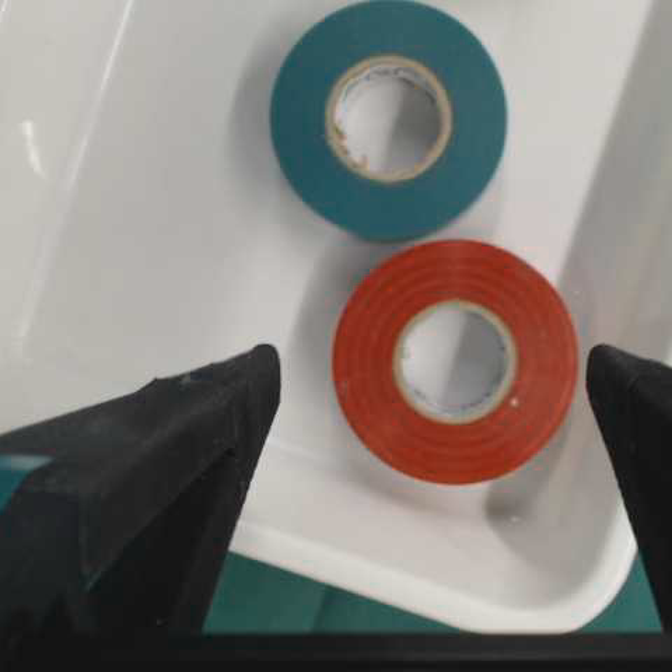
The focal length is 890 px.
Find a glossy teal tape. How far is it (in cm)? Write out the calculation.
Location: (406, 209)
Edge pixels: (286, 59), (490, 175)
Size in pixels = √((490 - 286)² + (175 - 59)²) = 235 px
True size ≈ 7.2 cm
Distance = focal length × true size / size in pixels = 890 × 7.2 / 235 = 27.3 cm
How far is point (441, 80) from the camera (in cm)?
27.0
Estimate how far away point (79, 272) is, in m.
0.289
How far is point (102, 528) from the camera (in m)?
0.094
